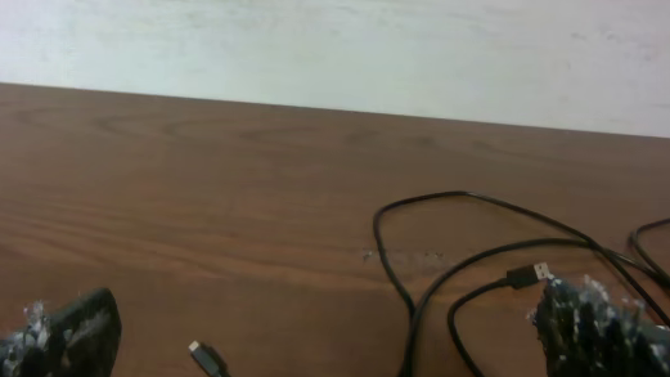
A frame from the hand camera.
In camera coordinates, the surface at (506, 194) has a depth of 454 mm.
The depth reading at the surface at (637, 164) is 537 mm.
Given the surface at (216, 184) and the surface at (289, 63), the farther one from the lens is the surface at (289, 63).
